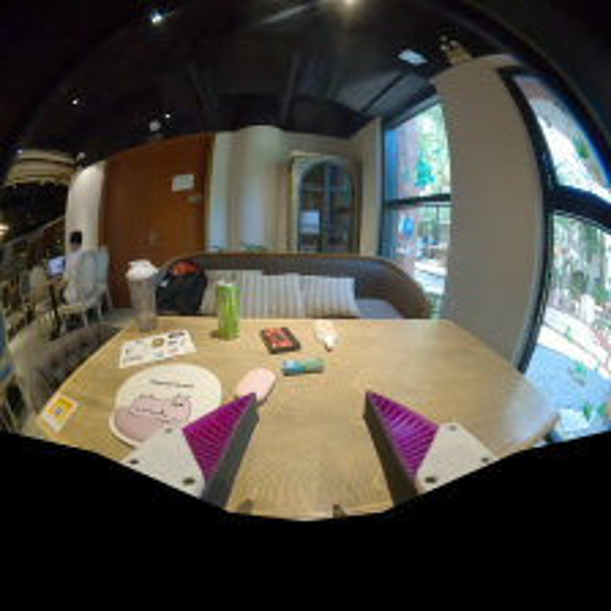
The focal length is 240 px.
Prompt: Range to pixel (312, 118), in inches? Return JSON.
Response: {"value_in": 94.2}

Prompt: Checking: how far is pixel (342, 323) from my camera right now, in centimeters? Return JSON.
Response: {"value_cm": 76.5}

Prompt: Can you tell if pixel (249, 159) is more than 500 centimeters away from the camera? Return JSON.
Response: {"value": false}

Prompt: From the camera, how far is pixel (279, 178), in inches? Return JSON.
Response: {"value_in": 110.0}

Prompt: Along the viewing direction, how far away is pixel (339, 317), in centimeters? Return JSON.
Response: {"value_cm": 134.7}

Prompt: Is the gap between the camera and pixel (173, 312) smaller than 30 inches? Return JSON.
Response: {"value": false}

